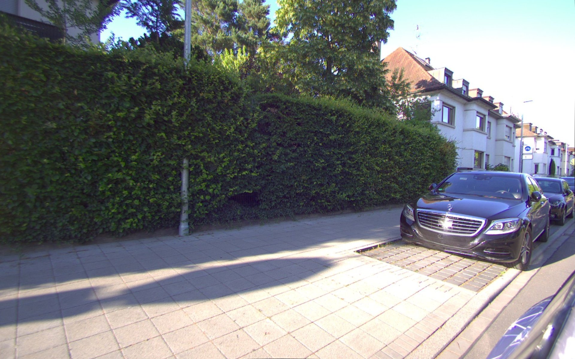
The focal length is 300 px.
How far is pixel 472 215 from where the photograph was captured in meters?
4.55

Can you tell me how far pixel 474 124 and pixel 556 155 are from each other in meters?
43.6

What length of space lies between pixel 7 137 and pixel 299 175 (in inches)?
208

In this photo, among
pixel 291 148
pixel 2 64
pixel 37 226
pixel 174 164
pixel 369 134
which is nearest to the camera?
pixel 2 64

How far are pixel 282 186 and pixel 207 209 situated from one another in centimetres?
193

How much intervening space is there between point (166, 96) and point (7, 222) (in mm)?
2797

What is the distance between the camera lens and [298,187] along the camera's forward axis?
7.37 meters

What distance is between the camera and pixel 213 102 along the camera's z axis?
5.61m

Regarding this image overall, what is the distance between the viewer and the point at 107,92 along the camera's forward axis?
4494 millimetres

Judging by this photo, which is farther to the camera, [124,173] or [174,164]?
[174,164]

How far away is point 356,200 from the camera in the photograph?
9.12m

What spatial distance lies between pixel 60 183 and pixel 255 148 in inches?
136

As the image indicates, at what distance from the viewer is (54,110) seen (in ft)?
13.5

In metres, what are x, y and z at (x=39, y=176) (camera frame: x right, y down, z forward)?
(-3.39, 0.00, 4.14)

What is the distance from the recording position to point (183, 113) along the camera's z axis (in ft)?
17.6

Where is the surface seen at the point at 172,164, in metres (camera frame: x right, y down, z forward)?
(-1.99, -0.20, 5.33)

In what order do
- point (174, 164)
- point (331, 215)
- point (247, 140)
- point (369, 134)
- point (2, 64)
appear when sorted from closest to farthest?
point (2, 64)
point (174, 164)
point (247, 140)
point (331, 215)
point (369, 134)

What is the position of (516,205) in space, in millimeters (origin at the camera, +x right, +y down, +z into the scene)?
(3641, 442, 4647)

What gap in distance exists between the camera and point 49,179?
4.18 metres

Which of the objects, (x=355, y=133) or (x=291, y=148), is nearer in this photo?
(x=291, y=148)

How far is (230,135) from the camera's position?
5.90 m

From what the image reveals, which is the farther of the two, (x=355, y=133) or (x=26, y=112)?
(x=355, y=133)

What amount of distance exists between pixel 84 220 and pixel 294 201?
4417 mm
